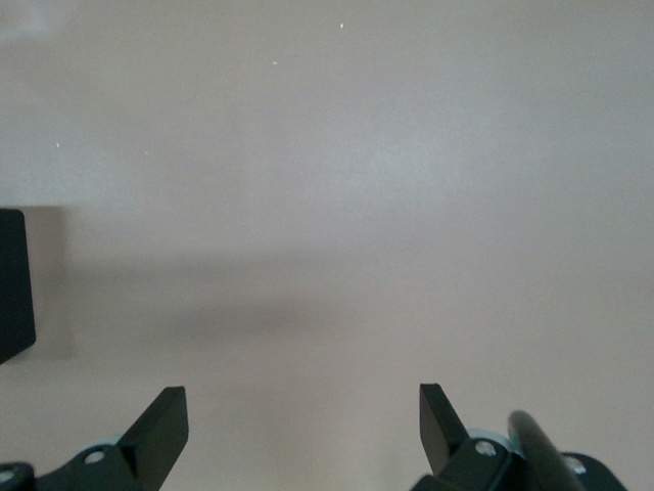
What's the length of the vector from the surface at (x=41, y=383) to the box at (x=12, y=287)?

17.5 centimeters

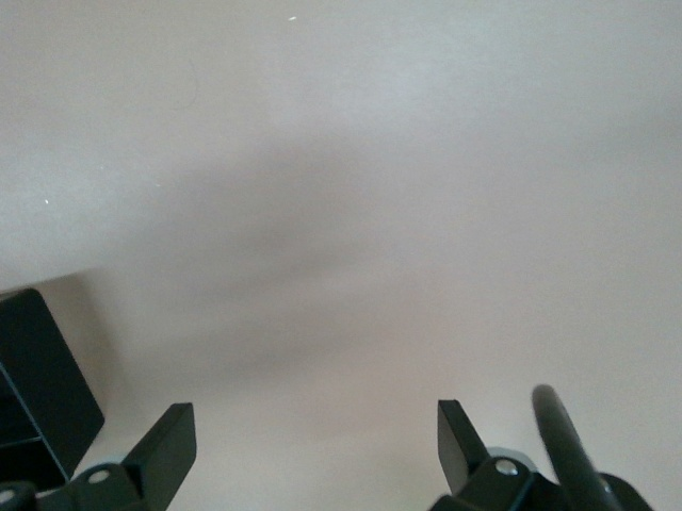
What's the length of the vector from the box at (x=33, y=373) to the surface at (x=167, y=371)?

15.1 centimeters

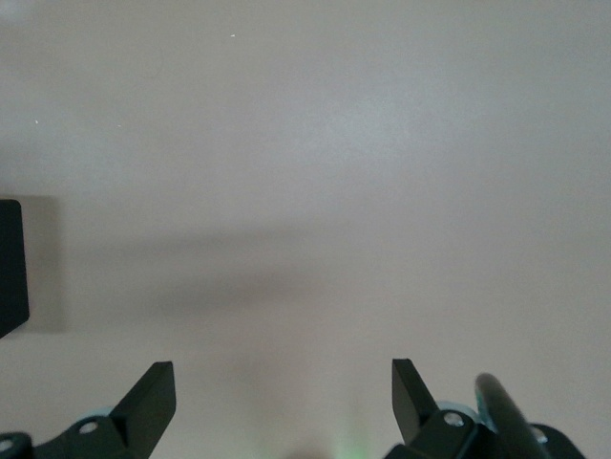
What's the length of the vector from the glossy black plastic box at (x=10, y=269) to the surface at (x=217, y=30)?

52.5 centimeters

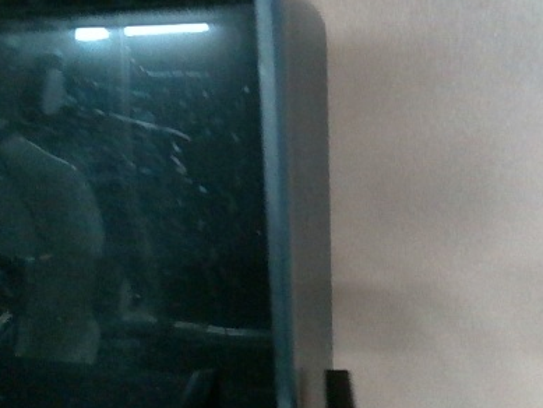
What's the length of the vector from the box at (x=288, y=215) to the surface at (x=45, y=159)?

15.9 centimeters

